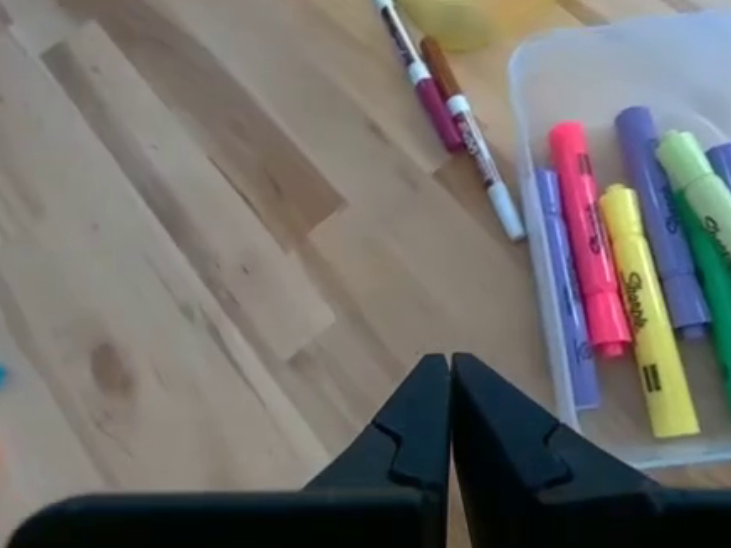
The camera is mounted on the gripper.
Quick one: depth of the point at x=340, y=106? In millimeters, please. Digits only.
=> 323
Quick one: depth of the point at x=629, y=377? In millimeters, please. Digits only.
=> 243
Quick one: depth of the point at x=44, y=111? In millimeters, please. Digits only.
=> 359
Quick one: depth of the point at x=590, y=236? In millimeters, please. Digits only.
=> 252
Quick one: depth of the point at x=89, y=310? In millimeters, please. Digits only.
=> 304
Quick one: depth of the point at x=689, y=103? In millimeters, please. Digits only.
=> 282
